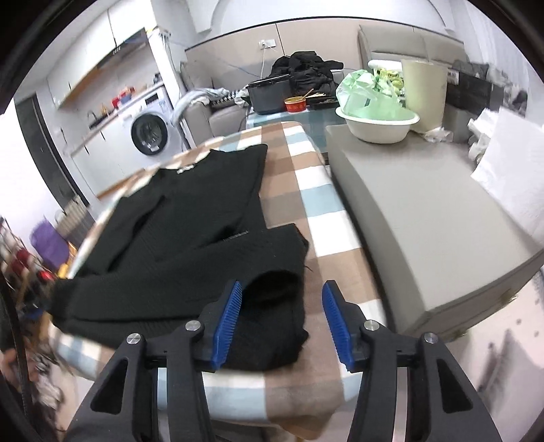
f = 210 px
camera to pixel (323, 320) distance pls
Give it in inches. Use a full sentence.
The estimated depth of pixel (323, 320) from the camera is 7.1 inches.
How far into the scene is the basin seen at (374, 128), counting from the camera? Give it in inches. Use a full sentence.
The basin seen at (374, 128) appears at a camera distance of 9.8 inches.
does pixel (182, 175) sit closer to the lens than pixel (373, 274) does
No.
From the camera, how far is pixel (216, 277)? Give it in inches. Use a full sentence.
Measured from the camera, pixel (216, 277) is 8.5 inches away.
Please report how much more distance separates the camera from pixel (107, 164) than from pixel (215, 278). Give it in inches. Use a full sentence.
Pixel (107, 164) sits deeper in the scene than pixel (215, 278), by 72.7 inches.
